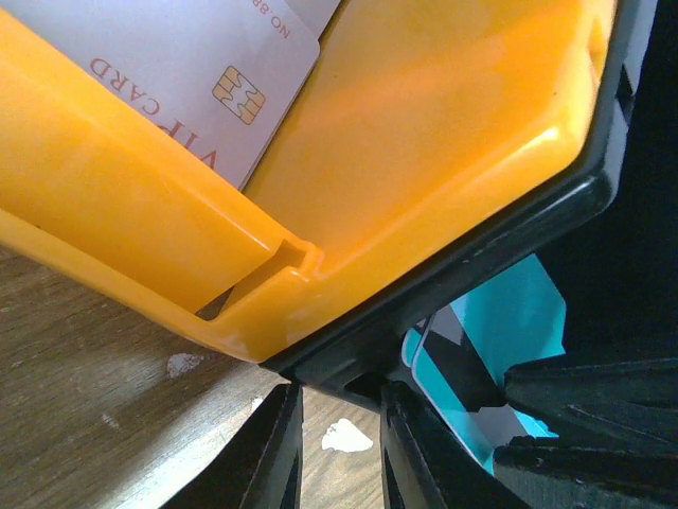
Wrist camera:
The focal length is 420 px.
Operator: What's the distance from my viewpoint to the white VIP card at pixel (x=180, y=74)?
Robot: 3.3 in.
Operator: What is the true 3D distance from the spot at pixel (x=132, y=357) to the white VIP card at pixel (x=180, y=74)?
Robot: 2.4 in.
Operator: what depth is the spot at pixel (x=35, y=20) at
Robot: 2.8 in.
Operator: Judge whether the spot at pixel (x=659, y=406) lies more than 6.6 in away from the camera.
Robot: No.
Operator: Report the point-to-point distance between the spot at pixel (x=391, y=313) and the spot at pixel (x=659, y=406).
Robot: 2.7 in.
